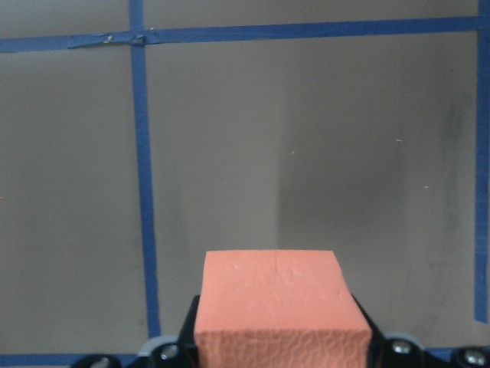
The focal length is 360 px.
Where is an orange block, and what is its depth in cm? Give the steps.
Pixel: (278, 308)
Edge pixels: (198, 308), (357, 308)
Apparent span = 357 - 198 = 159 px
True span ~ 5.3 cm
Distance from the camera = focal length * true span / apparent span = 360 * 5.3 / 159 = 12.0 cm
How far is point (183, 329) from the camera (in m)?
0.116
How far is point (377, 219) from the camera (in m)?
0.259
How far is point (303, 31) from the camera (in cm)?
24.8
